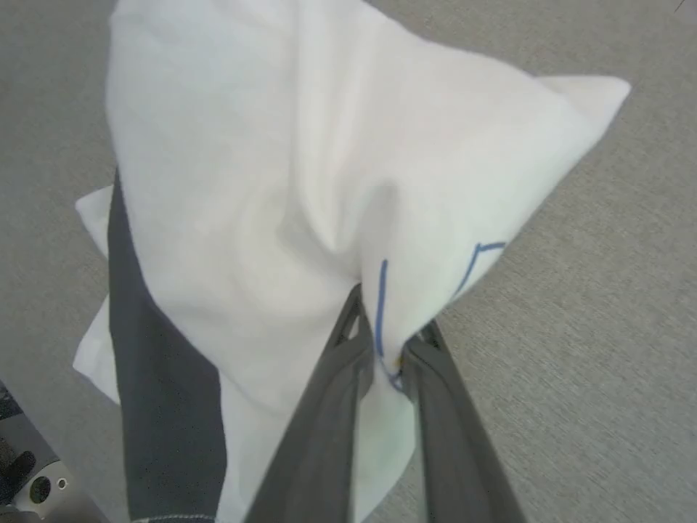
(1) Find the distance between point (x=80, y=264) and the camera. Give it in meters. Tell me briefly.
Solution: The camera is 0.208 metres from point (x=80, y=264).
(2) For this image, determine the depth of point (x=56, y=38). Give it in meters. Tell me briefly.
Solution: Around 0.254 metres.
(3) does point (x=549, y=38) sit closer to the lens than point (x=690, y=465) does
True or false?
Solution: False
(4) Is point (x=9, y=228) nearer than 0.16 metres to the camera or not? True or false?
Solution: False
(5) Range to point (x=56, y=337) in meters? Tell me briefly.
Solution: Approximately 0.201 metres.
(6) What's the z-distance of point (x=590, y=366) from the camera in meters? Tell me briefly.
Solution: Point (x=590, y=366) sits about 0.159 metres away.
